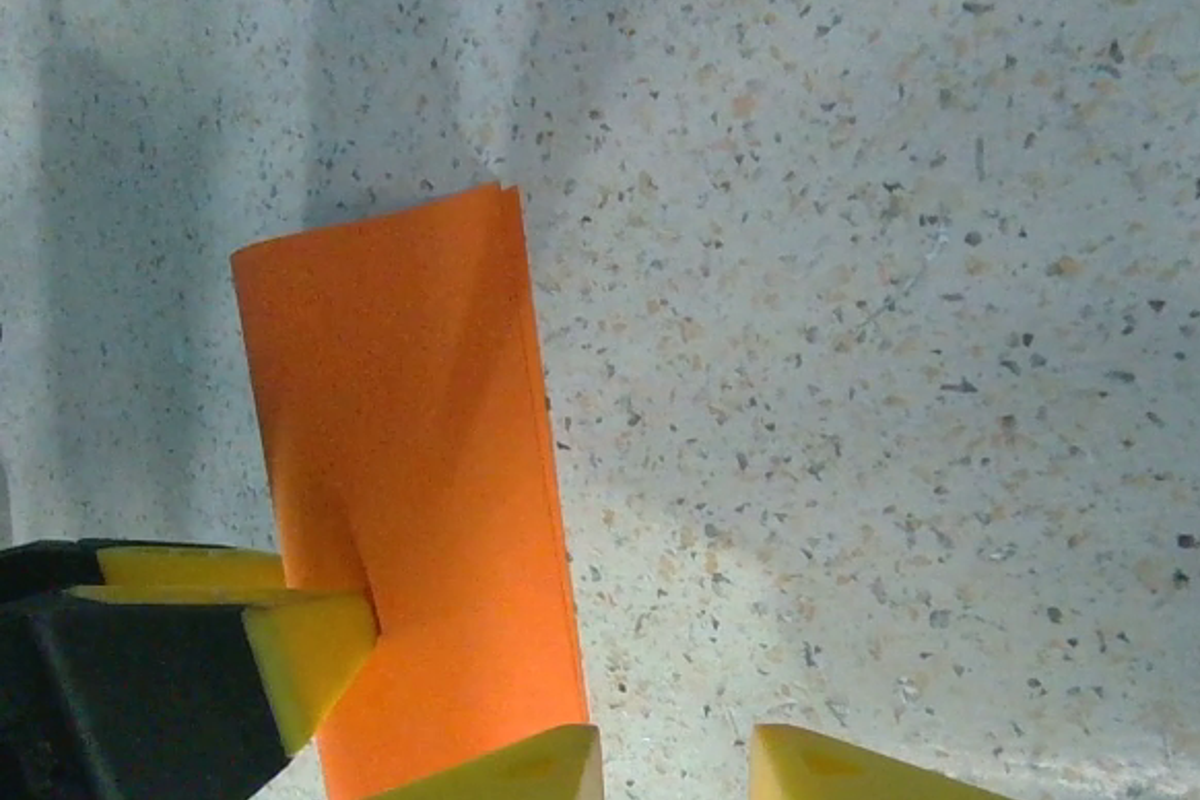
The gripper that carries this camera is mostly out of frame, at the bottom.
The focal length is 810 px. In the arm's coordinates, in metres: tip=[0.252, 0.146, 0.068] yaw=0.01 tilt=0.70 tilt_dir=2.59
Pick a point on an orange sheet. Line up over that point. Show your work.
Orange sheet: pixel (386, 324)
Where the gripper would land: (873, 632)
Error right in the picture: about -0.127 m
Error up in the picture: about 0.059 m
Picture right, in the arm's axes = (cos(yaw), sin(yaw)) = (cos(0.01), sin(0.01)) = (1.000, 0.010)
Picture up, in the arm's axes = (-sin(yaw), cos(yaw)) = (-0.010, 1.000)
Move = error right * picture right + error up * picture up = -0.127 * (1.000, 0.010) + 0.059 * (-0.010, 1.000) = (-0.128, 0.058) m
Target = tip + move = (0.252, 0.146) + (-0.128, 0.058) = (0.124, 0.204) m
Distance to move = sqrt((-0.128)^2 + 0.058^2) = 0.141 m
Lined up before moving (within 0.02 m)? 0.141 >= 0.02, so no
